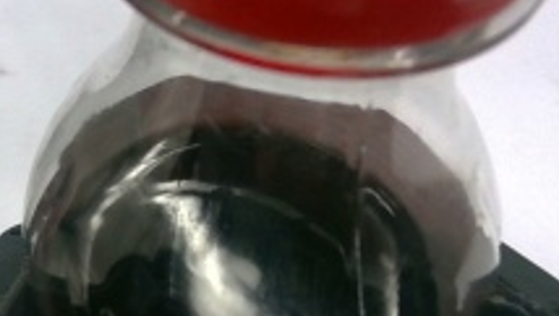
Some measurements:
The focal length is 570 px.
Prompt: Which of the spot at 14,30 or the spot at 35,301 is the shorter distance from the camera?
Response: spot at 35,301

Prompt: Which of the spot at 194,124 or the spot at 542,82 is the shorter distance from the camera?
Response: spot at 194,124

Prompt: how far away is the spot at 19,283 from the camera in this shot
(in centimeters) Just the number.
Response: 7.2

Prompt: What's the z-distance of the spot at 429,265 from the camera in centimeters? Just the number.
Response: 7.2

Prompt: Is the spot at 259,254 less than 4 centimetres out from the lens? Return a boolean.
Response: false

Prompt: Measure how far the spot at 542,82 and the spot at 429,265 are from each other. (in centimeters) Just the number.
Response: 25.6

